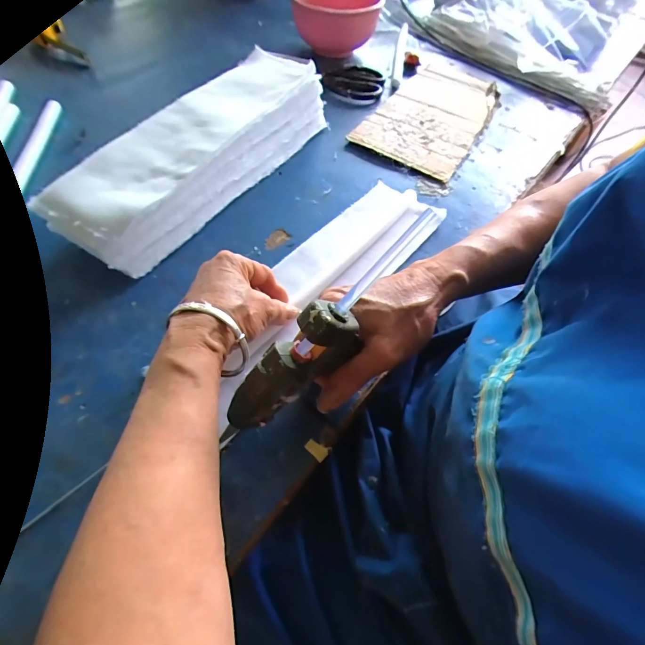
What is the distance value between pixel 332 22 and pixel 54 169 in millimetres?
455

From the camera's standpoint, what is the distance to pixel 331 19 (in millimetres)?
553

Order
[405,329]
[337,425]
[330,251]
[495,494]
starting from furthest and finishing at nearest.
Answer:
[330,251]
[337,425]
[405,329]
[495,494]

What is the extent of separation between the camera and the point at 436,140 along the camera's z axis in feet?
1.593

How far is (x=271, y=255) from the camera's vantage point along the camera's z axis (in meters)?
0.380

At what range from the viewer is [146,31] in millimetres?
668

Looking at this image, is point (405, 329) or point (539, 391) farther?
point (405, 329)

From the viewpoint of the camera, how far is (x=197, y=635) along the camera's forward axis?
0.420 ft

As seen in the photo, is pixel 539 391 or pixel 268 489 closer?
pixel 539 391

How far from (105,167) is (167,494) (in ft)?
1.067

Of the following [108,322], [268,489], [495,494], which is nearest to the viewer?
[495,494]

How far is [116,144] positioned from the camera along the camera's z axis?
36.3cm

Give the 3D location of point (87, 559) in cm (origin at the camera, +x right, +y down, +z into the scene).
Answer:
(-8.6, 8.7, 13.3)

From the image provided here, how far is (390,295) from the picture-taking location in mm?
241

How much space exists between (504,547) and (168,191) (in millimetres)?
360

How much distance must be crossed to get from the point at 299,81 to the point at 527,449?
46.3 centimetres

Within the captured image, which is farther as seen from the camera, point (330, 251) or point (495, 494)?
point (330, 251)

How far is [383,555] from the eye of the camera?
0.947ft

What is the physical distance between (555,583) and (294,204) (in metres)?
0.396

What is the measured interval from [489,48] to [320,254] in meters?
0.546

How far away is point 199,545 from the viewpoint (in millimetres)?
149

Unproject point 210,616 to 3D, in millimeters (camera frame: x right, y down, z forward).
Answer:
(-42, 110, 136)

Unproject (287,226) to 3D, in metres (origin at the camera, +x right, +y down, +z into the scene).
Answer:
(-0.039, -0.105, 0.400)
